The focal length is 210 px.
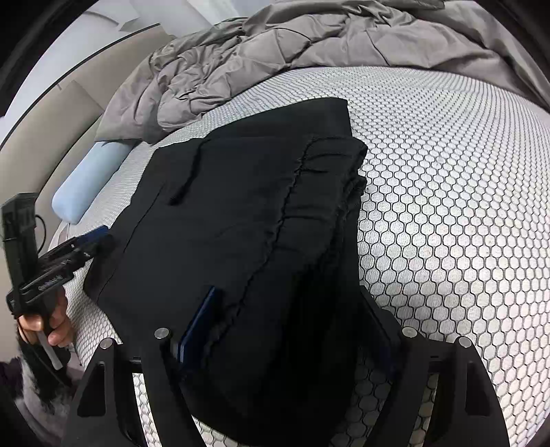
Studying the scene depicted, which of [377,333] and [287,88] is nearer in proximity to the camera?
[377,333]

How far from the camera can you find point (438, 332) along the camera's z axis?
0.304 ft

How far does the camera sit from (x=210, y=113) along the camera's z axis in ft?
1.531

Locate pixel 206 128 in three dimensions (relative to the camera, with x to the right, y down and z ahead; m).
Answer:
(-0.178, -0.248, 0.422)

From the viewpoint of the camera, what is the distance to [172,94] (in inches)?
19.55

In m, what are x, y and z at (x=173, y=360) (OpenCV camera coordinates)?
(-0.042, 0.048, 0.064)

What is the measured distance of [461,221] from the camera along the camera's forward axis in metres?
0.117

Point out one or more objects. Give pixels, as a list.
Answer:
- light blue pillow (86, 179)
- pants (248, 213)
- beige headboard (58, 113)

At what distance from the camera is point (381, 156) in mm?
179

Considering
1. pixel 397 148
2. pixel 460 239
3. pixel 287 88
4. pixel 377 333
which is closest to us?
pixel 377 333

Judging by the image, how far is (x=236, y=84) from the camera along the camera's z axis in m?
0.447

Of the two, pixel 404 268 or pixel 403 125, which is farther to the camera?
pixel 403 125

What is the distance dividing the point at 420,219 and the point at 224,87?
0.561m

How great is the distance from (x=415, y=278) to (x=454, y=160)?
129 millimetres

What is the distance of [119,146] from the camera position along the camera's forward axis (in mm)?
620

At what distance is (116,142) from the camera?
612 millimetres

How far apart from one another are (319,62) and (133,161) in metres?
0.646

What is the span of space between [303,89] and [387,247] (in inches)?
13.74
